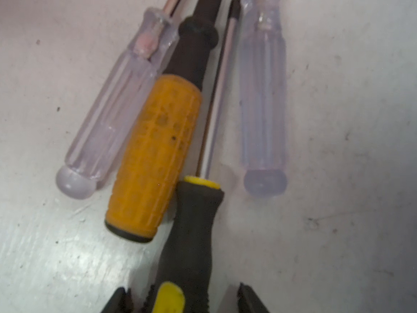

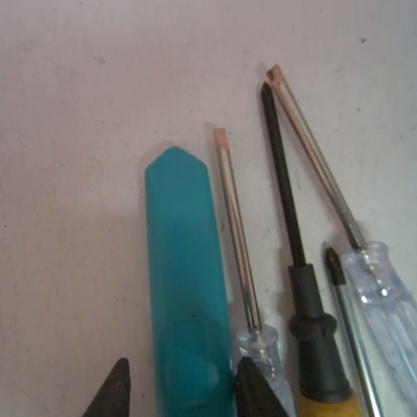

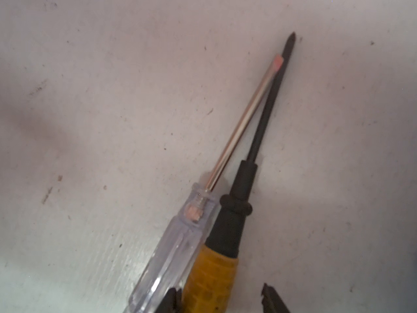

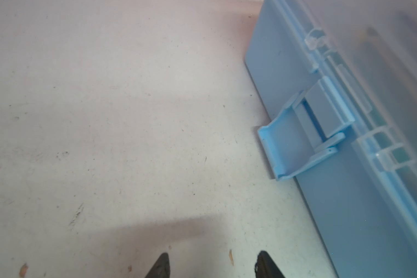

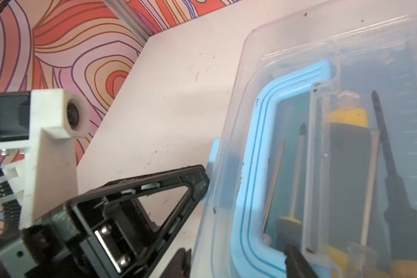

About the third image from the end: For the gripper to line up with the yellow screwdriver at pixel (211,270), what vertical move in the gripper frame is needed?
Should be 0.4 inches up.
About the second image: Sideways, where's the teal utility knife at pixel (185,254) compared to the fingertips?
Roughly 0.1 inches to the right for the teal utility knife at pixel (185,254).
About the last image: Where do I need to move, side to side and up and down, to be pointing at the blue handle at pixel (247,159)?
Translate 0.4 inches to the right and 0.3 inches up.
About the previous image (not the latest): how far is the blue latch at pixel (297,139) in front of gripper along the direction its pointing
Something like 2.8 inches.
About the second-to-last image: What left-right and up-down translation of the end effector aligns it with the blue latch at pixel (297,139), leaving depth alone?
Move 2.7 inches to the right and 1.4 inches up.
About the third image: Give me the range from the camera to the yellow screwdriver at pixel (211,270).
Around 3.8 inches.
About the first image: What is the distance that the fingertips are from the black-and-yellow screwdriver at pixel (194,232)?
Looks like 1.2 inches.
